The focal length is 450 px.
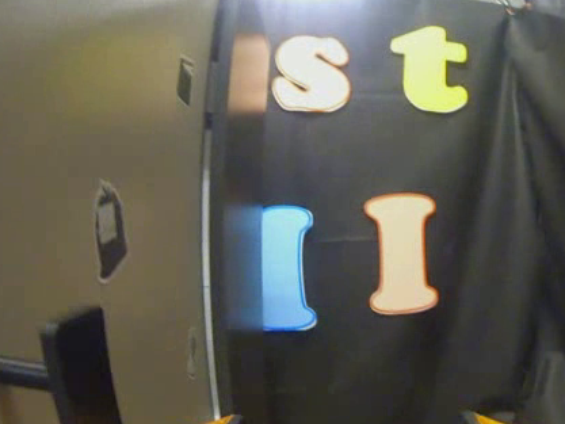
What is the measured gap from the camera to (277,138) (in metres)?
0.910

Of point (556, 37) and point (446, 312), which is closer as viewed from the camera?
point (556, 37)

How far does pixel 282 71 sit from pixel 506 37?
1.986 feet

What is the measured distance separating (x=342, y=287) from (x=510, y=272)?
0.386 meters

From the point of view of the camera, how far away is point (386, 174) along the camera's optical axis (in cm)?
94.1

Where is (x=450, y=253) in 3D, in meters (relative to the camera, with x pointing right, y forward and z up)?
(0.385, 0.940, -0.108)

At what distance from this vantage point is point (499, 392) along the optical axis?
0.839 meters

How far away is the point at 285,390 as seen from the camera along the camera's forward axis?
865mm

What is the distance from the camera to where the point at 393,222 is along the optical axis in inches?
36.72

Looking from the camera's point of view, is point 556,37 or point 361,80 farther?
point 361,80

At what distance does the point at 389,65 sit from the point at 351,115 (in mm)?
185

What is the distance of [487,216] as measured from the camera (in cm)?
92.6

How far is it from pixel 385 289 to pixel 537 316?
0.359 m

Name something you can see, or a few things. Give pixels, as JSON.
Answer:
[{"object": "open cabinet door", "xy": [52, 191]}]

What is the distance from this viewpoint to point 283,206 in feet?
2.855

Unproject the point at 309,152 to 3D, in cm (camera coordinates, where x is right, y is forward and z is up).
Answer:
(5.6, 92.0, 14.5)

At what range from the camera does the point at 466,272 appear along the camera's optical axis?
3.056 ft
